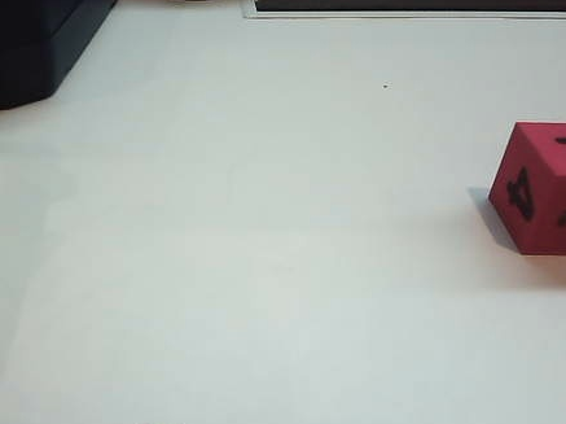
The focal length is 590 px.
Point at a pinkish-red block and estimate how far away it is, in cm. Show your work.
Position in the image: (556, 192)
Opposite edges: (554, 123), (554, 253)
Span in pixels = 253 − 123 = 130 px
Physical span ≈ 6.8 cm
Depth = focal length × physical span / span in pixels = 590 × 6.8 / 130 = 30.9 cm
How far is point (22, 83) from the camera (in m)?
0.42
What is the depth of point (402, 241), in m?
0.31
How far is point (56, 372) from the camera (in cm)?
24.7
